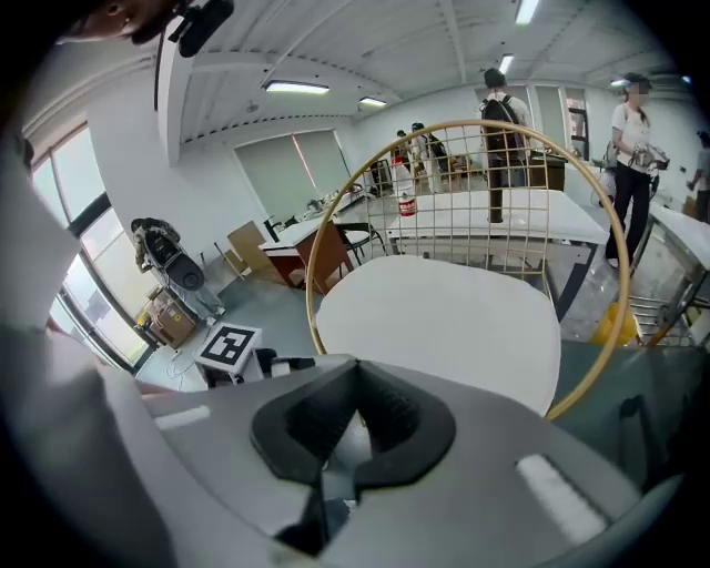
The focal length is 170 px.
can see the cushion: yes
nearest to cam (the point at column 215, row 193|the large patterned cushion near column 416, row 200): no large patterned cushion visible
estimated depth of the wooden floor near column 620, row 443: can't see any wooden floor
